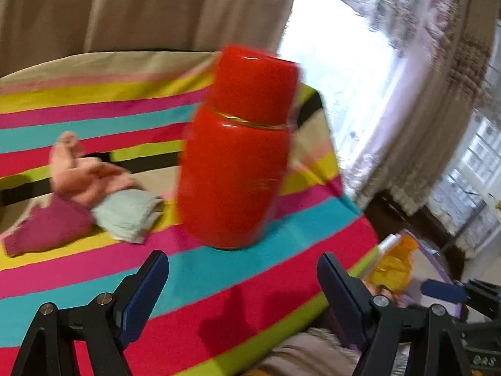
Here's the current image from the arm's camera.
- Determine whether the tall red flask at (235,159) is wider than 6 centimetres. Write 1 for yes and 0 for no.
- 1
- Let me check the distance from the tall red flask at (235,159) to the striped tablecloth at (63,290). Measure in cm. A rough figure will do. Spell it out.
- Twenty-five centimetres.
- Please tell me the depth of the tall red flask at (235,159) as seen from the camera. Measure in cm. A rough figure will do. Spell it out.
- Twenty centimetres.
